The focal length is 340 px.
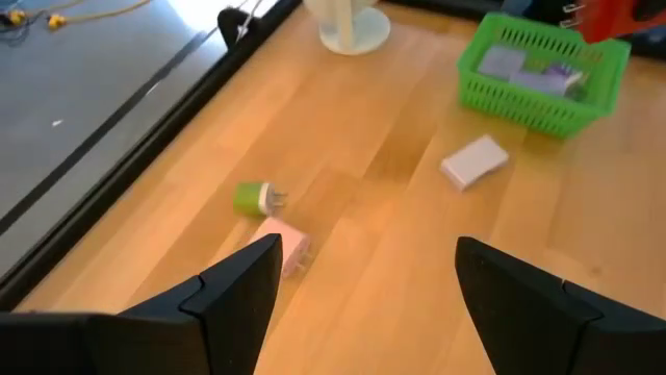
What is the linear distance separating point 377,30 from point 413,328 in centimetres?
39.6

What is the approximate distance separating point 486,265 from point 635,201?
0.352 metres

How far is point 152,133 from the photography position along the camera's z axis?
0.414 m

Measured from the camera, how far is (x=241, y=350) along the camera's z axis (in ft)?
0.249

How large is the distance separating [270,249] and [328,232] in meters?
0.250

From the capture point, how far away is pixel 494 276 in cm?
8.2

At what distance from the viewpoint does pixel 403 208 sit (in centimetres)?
34.7

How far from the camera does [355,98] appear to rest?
0.432 meters

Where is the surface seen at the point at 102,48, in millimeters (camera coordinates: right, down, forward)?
(-1407, -857, 2007)

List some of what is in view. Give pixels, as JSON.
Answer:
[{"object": "green tray", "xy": [541, 67]}]

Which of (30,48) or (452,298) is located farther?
(30,48)

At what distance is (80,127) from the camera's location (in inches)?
65.84

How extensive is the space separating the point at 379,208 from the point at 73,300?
0.317 m

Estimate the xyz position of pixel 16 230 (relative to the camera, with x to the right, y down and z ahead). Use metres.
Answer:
(-1.335, 0.166, 1.391)

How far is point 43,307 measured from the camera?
0.326 meters

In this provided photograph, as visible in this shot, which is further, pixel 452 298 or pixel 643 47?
pixel 643 47

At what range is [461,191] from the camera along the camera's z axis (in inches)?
13.78

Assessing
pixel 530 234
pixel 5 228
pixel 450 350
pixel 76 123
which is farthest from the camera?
pixel 76 123
